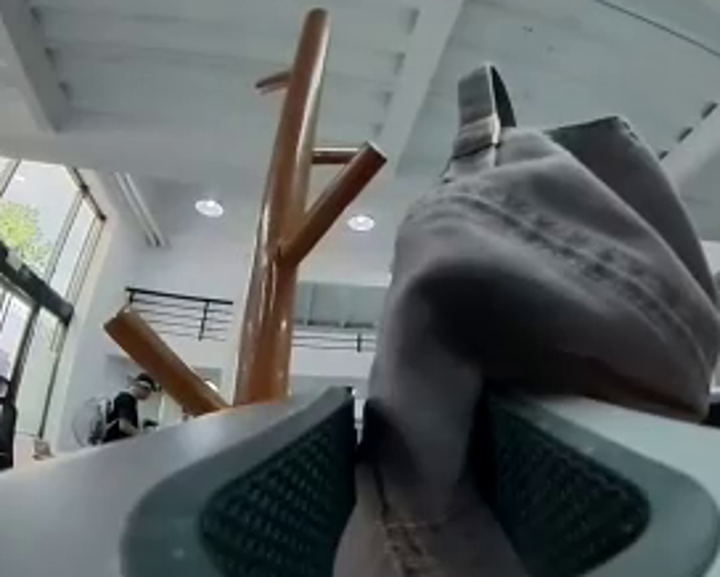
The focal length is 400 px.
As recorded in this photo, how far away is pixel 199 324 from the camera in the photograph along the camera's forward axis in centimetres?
651.1

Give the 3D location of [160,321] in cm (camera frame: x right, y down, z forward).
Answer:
(-323.4, 62.1, 642.7)

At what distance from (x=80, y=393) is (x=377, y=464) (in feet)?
23.653

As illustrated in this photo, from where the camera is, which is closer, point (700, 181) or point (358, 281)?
point (358, 281)

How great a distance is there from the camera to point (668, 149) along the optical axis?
82.66 inches

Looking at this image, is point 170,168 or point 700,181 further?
point 700,181

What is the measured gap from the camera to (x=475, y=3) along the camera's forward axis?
1.342 m

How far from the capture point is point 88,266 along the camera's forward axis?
5.894 meters

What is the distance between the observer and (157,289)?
6.494 metres

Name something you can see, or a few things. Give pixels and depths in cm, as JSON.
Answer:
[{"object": "rack", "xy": [276, 228], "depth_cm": 26.7}, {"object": "cap", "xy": [536, 308], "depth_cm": 8.6}]

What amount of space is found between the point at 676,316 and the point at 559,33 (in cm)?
195.0

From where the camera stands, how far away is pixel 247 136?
2.092m

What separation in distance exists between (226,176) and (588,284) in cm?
228.6

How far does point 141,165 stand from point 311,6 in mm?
1292

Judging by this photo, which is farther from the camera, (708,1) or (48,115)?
(48,115)

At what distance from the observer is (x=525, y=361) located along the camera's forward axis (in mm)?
93

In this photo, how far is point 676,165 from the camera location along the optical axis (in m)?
2.102

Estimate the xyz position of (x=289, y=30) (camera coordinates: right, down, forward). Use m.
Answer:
(-0.345, -1.123, 1.536)
